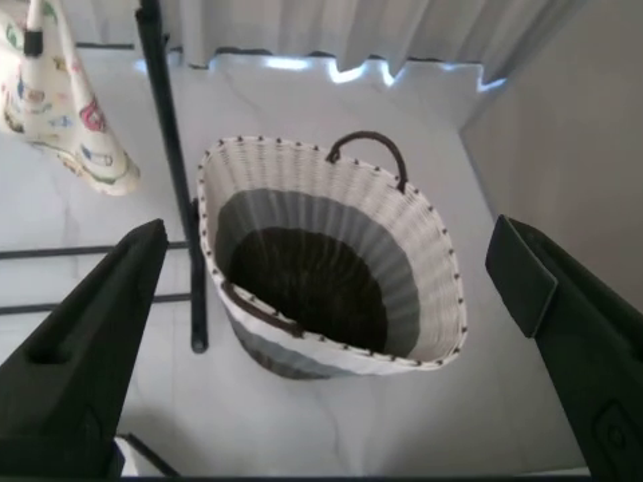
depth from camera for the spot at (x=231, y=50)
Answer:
It's about 54.1 inches away.
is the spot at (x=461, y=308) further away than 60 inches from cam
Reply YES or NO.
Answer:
NO
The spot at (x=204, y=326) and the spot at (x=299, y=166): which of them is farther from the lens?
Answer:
The spot at (x=204, y=326), it's more distant.
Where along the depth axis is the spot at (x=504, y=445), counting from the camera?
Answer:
Its depth is about 41.9 inches.
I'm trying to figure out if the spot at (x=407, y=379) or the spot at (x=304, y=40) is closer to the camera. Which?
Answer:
The spot at (x=407, y=379).
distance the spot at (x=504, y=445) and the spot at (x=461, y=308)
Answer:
Best guess: 22.3 inches.
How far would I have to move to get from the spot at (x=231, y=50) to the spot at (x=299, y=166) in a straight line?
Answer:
It comes to 30.4 inches.
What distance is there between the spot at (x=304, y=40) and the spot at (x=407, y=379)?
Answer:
Around 41.7 inches, point to point.
